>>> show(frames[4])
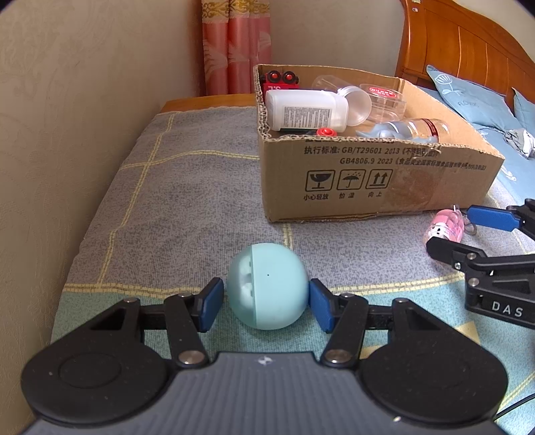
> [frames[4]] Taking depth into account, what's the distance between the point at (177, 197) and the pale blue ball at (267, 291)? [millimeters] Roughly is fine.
133 millimetres
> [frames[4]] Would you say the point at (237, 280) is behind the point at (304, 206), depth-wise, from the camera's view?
no
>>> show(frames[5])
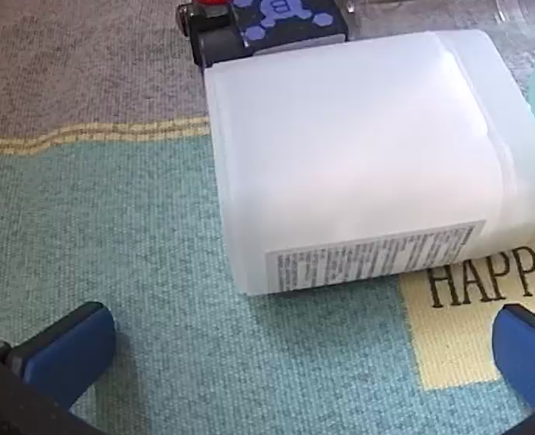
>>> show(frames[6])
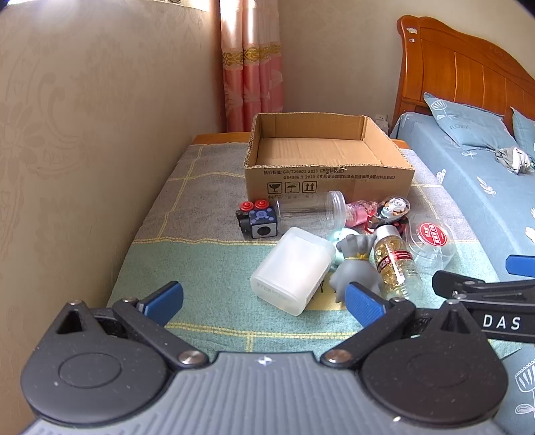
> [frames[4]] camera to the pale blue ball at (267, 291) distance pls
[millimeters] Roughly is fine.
133 millimetres
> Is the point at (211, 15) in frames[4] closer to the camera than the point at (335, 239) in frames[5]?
no
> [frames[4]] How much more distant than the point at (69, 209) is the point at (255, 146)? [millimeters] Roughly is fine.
86 millimetres
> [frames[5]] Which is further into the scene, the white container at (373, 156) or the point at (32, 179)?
the point at (32, 179)
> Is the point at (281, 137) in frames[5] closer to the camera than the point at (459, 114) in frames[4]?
yes
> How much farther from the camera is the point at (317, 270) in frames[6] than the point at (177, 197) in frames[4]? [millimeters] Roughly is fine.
34 millimetres
